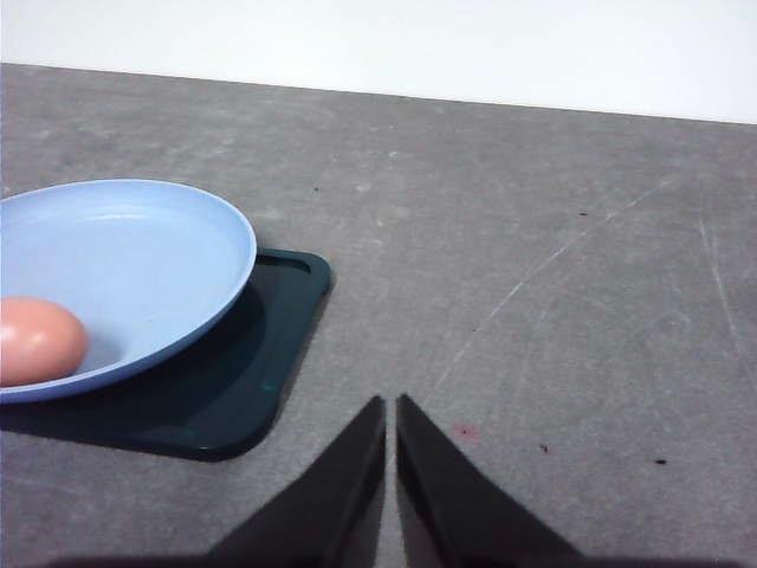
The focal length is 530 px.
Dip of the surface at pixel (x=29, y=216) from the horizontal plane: 44 deg
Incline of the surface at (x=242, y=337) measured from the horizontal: 0 deg
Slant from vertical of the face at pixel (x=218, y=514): 90 deg
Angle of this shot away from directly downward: 54 deg
